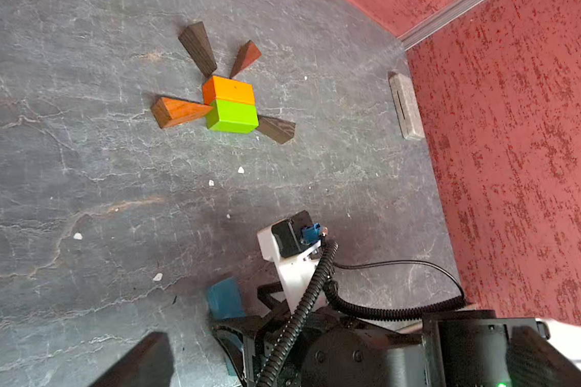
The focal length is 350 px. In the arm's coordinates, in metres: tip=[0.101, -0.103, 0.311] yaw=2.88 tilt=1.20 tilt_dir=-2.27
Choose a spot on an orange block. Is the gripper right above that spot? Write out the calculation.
Orange block: pixel (229, 90)
Spot straight below the gripper: (58, 363)
Gap right in the image ≈ 0.081 m
Gap up in the image ≈ 0.295 m
Image right, in the arm's axes = (cos(yaw), sin(yaw)) = (cos(2.88), sin(2.88)) = (-0.966, 0.259)
Image up, in the arm's axes = (-sin(yaw), cos(yaw)) = (-0.259, -0.966)
Move = gap right · image right + gap up · image up = 0.081 · (-0.966, 0.259) + 0.295 · (-0.259, -0.966) = (-0.155, -0.264) m
Goal = tip + move = (0.101, -0.103) + (-0.155, -0.264) = (-0.054, -0.367) m
Distance to move = √((-0.155)² + (-0.264)²) = 0.306 m
Lined up (within 0.02 m)? 0.306 ≥ 0.02, so no
